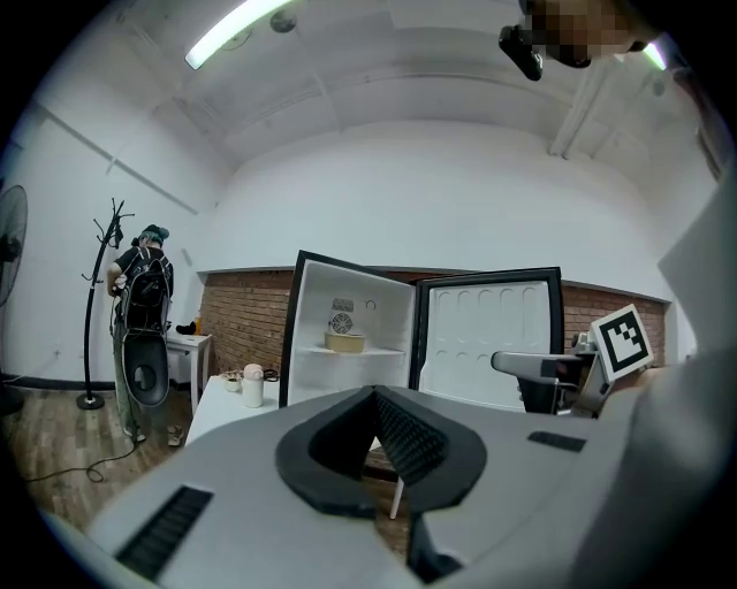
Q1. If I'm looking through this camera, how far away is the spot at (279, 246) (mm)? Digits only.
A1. 1260

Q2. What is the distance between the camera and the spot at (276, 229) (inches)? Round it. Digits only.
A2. 51

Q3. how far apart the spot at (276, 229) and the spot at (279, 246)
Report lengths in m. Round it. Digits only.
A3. 0.19

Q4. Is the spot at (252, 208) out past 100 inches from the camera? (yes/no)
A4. No.

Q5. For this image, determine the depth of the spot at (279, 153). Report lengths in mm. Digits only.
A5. 1607

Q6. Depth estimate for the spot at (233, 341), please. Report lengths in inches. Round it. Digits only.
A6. 53

